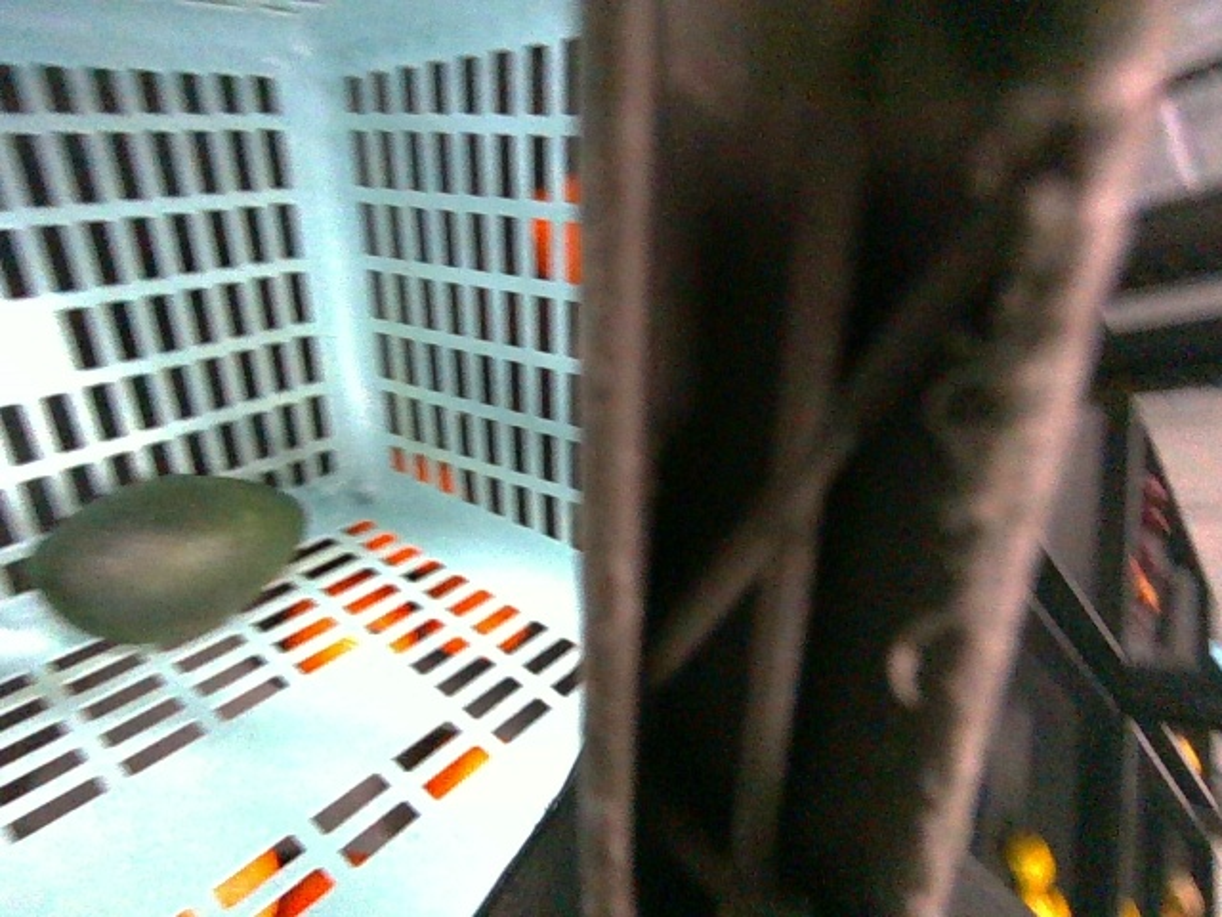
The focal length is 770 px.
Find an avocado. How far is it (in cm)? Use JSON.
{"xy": [167, 554], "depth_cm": 27.2}
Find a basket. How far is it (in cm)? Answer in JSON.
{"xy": [287, 268], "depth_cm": 31.4}
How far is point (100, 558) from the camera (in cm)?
26.5
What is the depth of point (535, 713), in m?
0.268
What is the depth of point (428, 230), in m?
0.299
